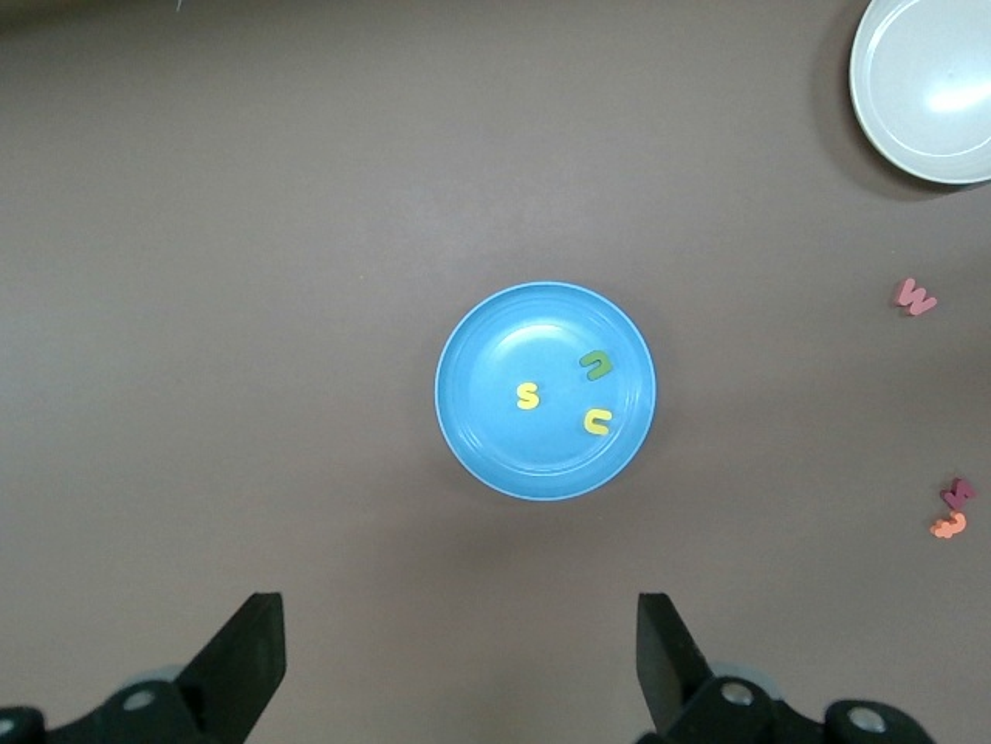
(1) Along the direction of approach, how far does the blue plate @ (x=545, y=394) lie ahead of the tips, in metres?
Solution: 0.392
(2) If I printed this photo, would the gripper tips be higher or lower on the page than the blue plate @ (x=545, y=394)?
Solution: lower
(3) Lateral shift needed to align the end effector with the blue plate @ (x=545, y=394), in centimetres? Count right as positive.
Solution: 5.1
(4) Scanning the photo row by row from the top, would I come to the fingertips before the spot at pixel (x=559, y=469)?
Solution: no
